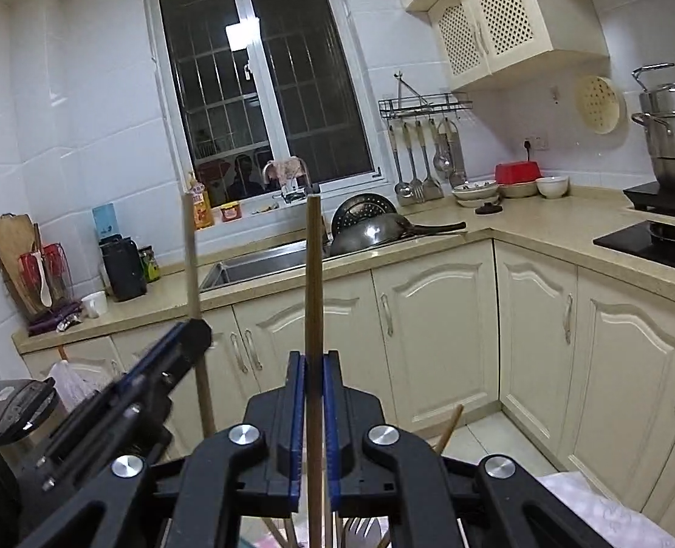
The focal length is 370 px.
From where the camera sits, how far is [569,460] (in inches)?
35.71

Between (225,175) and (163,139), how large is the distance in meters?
0.335

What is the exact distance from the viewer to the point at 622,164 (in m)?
1.051

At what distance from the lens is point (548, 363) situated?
993mm

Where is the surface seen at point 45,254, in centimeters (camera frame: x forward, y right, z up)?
(109.3, -108.7, 6.9)

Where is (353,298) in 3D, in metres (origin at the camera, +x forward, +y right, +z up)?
(1.148, 0.048, -0.074)

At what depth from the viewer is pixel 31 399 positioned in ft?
2.068

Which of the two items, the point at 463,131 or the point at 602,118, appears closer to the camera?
the point at 602,118

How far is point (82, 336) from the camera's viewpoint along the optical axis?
1.026 metres

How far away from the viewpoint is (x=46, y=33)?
1037mm

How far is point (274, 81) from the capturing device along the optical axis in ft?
5.117

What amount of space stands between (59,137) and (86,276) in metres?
0.627

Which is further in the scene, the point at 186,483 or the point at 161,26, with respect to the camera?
the point at 161,26

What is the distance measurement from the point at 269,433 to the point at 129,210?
1682 millimetres

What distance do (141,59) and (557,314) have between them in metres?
1.891

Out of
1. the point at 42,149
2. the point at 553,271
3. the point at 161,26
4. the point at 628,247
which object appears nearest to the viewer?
the point at 628,247

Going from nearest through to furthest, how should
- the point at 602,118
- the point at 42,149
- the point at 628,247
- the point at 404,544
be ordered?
the point at 404,544 < the point at 628,247 < the point at 602,118 < the point at 42,149

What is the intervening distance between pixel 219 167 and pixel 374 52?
2.964ft

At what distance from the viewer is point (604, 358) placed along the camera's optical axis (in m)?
0.735

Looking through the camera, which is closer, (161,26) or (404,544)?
(404,544)

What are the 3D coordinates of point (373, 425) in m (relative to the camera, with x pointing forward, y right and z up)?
(0.088, 0.009, -0.038)

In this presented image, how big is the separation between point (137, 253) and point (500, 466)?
1427mm

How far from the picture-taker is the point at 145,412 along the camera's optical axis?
0.110m
